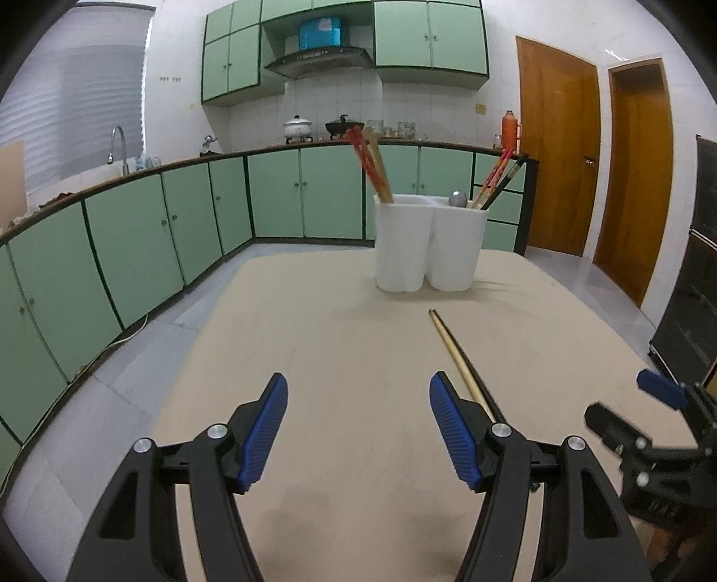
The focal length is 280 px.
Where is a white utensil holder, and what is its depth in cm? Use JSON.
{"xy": [424, 237], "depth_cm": 33.5}
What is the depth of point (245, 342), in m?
0.284
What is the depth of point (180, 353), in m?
0.991
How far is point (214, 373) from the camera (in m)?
0.241
